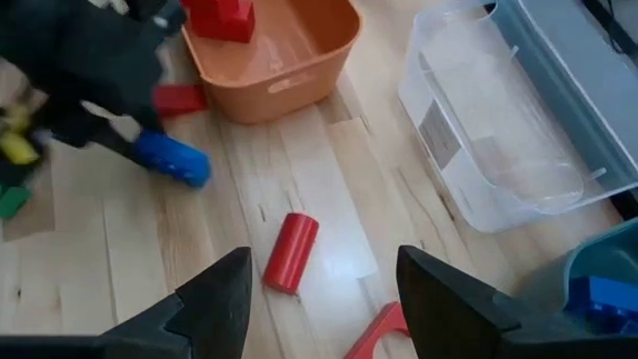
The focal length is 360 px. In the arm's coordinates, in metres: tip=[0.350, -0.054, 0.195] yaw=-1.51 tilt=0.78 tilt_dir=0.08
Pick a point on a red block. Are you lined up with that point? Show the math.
Red block: at (221, 21)
Where the gripper would land if it went straight down: (304, 324)
Gap right in the image ≈ -0.080 m
Gap up in the image ≈ 0.285 m
Image right, in the arm's axes = (cos(yaw), sin(yaw)) = (cos(-1.51), sin(-1.51)) = (0.061, -0.998)
Image up, in the arm's axes = (-sin(yaw), cos(yaw)) = (0.998, 0.061)
Move = gap right × image right + gap up × image up = -0.080 × (0.061, -0.998) + 0.285 × (0.998, 0.061) = (0.280, 0.097) m
Target = tip + move = (0.350, -0.054) + (0.280, 0.097) = (0.630, 0.043) m
Distance to move = √(0.280² + 0.097²) = 0.296 m
Lined up (within 0.02 m)? 0.296 ≥ 0.02, so no
